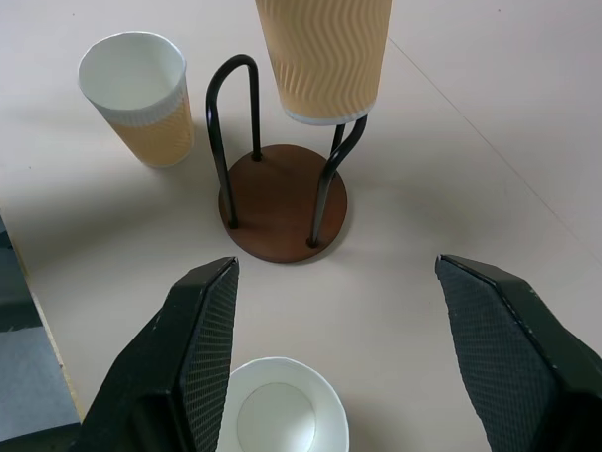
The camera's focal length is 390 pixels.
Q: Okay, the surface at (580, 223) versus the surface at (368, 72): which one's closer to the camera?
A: surface at (368, 72)
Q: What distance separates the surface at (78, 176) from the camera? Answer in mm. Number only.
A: 333
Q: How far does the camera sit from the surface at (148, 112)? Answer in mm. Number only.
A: 267
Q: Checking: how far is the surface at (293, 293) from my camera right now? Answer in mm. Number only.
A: 309
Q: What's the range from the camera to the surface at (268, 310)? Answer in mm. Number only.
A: 302
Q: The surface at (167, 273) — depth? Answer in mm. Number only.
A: 307
